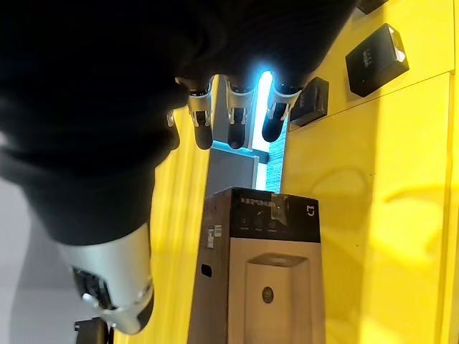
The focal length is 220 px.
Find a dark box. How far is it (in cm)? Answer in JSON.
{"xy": [378, 60], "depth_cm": 44.8}
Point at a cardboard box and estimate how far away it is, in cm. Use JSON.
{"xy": [259, 292], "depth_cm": 46.8}
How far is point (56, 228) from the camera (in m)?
0.067
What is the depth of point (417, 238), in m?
0.381
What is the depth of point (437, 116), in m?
0.377
